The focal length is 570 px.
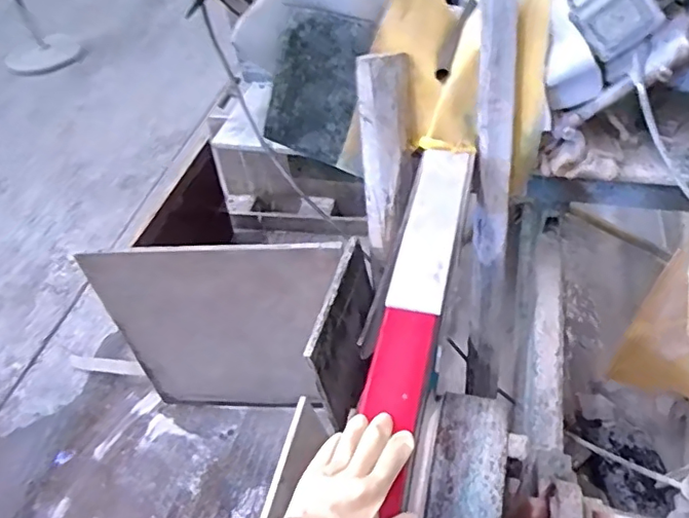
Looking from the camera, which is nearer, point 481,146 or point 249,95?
point 481,146

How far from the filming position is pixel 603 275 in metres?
1.837

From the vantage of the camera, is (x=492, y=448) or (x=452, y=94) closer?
(x=492, y=448)

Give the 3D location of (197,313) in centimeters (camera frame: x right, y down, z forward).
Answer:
(-31.3, 11.8, 122.4)

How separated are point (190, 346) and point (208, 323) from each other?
10.0cm

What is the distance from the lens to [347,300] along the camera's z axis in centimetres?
104.8

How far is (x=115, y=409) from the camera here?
146.6cm

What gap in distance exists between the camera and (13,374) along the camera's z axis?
1.510 m

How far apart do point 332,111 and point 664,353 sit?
0.794m

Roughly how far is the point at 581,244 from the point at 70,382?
5.285 ft

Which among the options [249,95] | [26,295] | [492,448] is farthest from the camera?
[26,295]

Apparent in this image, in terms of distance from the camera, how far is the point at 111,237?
71.58 inches

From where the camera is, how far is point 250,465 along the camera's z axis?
137.5cm

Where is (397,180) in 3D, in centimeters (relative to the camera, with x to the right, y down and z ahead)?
(9.6, -14.1, 103.4)

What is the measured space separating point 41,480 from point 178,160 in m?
1.204

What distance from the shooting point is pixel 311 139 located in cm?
103.8

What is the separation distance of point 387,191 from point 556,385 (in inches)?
17.67

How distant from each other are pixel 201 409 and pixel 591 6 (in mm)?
1223

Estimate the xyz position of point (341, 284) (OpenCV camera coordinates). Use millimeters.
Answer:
(-5, 45, 1029)

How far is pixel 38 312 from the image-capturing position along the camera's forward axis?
1638mm

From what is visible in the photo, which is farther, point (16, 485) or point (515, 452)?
point (16, 485)

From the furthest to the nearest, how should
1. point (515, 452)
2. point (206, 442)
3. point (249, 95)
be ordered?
point (206, 442)
point (249, 95)
point (515, 452)

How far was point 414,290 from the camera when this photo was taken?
79.1cm
